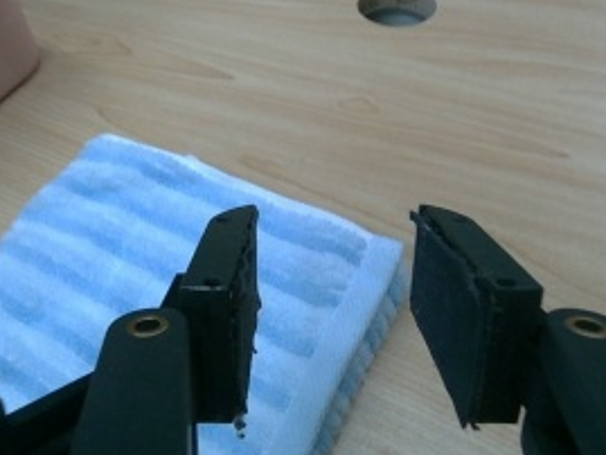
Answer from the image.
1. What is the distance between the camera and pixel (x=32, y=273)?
Roughly 7.1 inches from the viewpoint.
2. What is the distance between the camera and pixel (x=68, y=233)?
Roughly 7.6 inches from the viewpoint.
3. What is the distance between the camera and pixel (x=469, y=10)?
Roughly 11.8 inches from the viewpoint.
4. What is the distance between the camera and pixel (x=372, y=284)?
Roughly 6.6 inches from the viewpoint.
